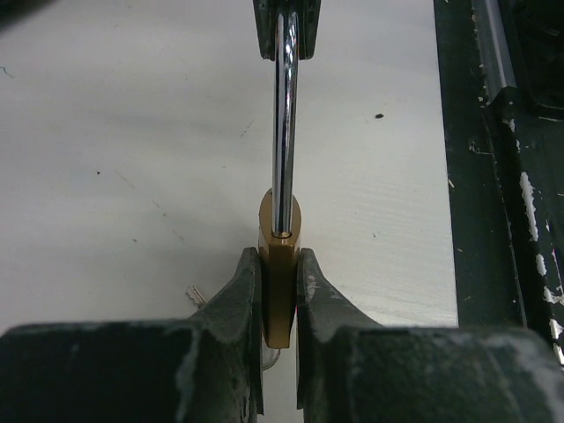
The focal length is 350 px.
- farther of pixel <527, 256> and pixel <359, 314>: Pixel <527, 256>.
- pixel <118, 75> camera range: 24 centimetres.
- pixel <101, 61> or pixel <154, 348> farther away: Pixel <101, 61>.
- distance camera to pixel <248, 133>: 22 centimetres.
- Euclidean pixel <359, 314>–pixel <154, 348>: 6 centimetres.
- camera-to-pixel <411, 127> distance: 23 centimetres.
